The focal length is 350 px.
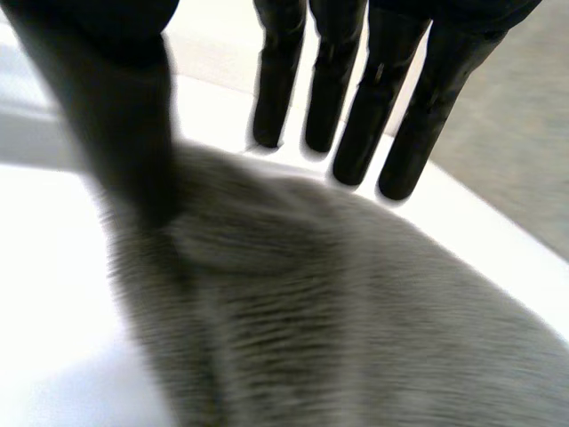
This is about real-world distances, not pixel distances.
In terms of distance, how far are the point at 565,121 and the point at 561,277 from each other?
256mm

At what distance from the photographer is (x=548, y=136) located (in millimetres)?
571

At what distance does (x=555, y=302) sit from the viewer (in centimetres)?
40.4

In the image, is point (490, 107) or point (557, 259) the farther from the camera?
point (490, 107)

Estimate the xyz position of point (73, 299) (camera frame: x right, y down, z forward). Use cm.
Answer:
(-11.9, 5.1, 19.9)

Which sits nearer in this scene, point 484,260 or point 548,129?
point 484,260

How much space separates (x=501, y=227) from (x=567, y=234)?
0.092 m

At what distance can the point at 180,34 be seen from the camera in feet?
2.161

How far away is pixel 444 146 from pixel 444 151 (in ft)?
0.037

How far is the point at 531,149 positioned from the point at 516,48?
19.3 centimetres

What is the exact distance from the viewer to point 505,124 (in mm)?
630

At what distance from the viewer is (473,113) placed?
26.92 inches

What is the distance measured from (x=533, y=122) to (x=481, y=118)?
94 mm

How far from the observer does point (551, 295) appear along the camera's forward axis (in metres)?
0.415

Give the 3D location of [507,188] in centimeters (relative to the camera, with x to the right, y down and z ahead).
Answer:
(40.2, -4.0, 61.9)

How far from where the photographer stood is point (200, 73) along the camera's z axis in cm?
71.9

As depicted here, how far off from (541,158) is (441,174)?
0.537 ft

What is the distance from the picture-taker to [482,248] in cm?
45.7

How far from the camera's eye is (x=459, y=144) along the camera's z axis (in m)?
0.704

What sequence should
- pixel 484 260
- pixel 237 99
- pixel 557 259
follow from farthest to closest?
pixel 237 99 → pixel 557 259 → pixel 484 260

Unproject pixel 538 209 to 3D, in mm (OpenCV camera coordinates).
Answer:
(425, -2, 574)

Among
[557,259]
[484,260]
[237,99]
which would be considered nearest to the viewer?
[484,260]
